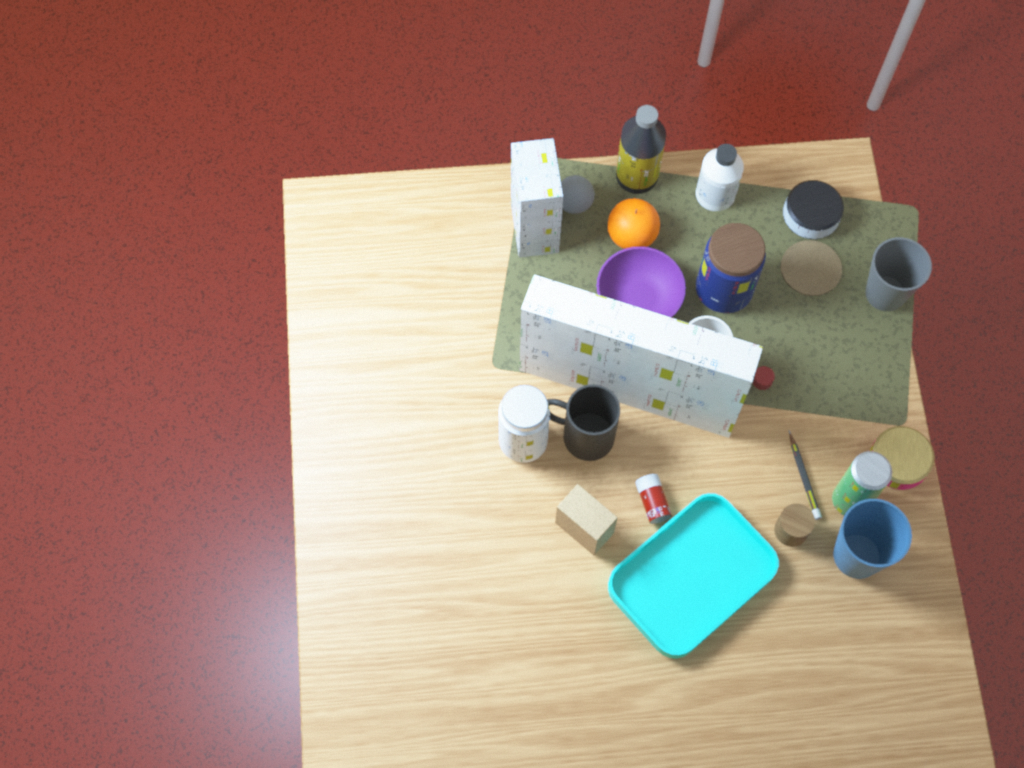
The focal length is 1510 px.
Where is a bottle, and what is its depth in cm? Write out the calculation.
Position in the image: (719, 178)
Edge pixels: (701, 172), (739, 182)
Span in the image = √((739 − 701)² + (182 − 172)²) = 39 px
Real span ≈ 5.6 cm
Depth = focal length × real span ÷ span in the image = 1510 × 5.6 ÷ 39 = 216.8 cm
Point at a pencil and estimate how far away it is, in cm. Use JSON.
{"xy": [804, 478], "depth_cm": 208.9}
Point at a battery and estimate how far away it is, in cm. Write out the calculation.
Position in the image: (653, 499)
Edge pixels: (645, 476), (661, 521)
Span in the image = √((661 − 645)² + (521 − 476)²) = 48 px
Real span ≈ 6.6 cm
Depth = focal length × real span ÷ span in the image = 1510 × 6.6 ÷ 48 = 207.6 cm
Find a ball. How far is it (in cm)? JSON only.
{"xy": [576, 194], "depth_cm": 220.3}
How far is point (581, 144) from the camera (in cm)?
323.6
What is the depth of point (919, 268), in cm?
214.7
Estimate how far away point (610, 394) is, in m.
2.033
